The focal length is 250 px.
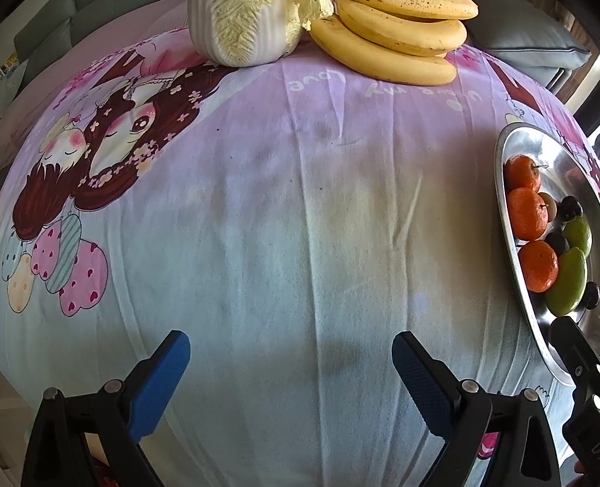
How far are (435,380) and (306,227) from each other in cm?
10.5

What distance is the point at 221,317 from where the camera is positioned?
5.12 inches

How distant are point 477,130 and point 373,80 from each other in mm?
107

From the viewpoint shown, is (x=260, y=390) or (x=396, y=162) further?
(x=396, y=162)

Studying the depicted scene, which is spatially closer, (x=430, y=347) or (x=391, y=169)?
(x=430, y=347)

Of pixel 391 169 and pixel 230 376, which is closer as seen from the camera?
pixel 230 376

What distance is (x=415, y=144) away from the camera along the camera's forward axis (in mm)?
166

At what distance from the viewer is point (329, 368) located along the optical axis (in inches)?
4.70

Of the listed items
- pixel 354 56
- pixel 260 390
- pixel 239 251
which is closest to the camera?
pixel 260 390

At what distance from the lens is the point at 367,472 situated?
0.313ft

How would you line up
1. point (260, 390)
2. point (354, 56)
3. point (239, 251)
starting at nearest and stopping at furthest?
point (260, 390), point (239, 251), point (354, 56)

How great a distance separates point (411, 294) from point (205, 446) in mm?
151

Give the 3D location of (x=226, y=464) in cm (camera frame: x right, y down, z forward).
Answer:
(-4.2, 12.8, 9.9)

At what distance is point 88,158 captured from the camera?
18.3cm

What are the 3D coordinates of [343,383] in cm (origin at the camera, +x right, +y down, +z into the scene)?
(2.4, 7.3, 11.6)

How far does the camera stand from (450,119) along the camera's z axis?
17.5 centimetres

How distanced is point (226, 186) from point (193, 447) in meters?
0.169

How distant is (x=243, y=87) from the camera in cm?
19.0

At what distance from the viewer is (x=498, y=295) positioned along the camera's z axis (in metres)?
0.127

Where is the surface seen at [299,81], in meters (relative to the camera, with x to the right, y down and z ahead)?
(0.001, -0.143, 0.188)

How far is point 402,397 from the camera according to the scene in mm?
111

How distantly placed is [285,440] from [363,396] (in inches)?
1.96

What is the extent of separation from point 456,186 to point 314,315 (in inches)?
5.33
